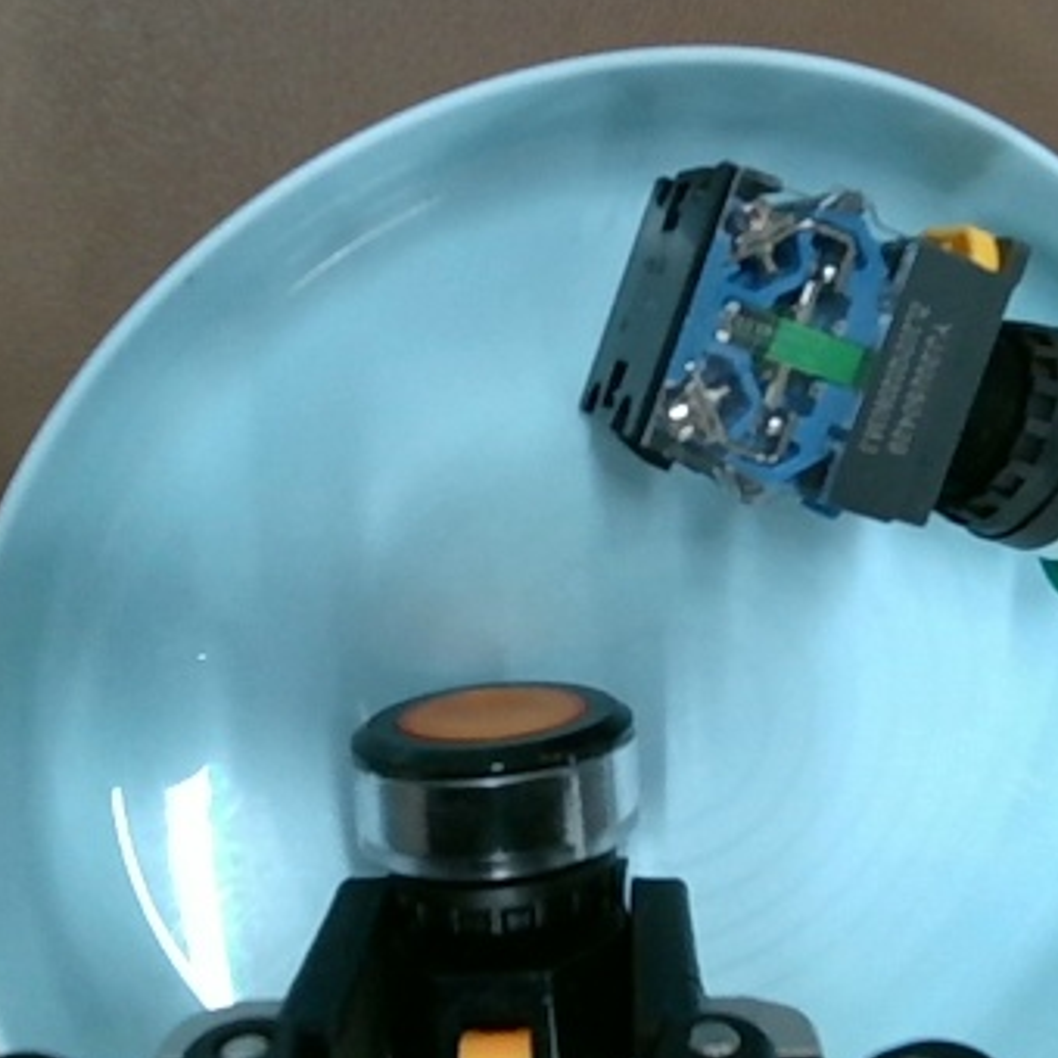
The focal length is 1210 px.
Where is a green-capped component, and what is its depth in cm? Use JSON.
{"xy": [816, 353], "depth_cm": 13.9}
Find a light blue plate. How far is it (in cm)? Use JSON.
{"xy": [947, 807], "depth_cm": 19.3}
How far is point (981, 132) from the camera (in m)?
0.15
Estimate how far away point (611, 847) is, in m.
0.14
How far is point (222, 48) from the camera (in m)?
0.14
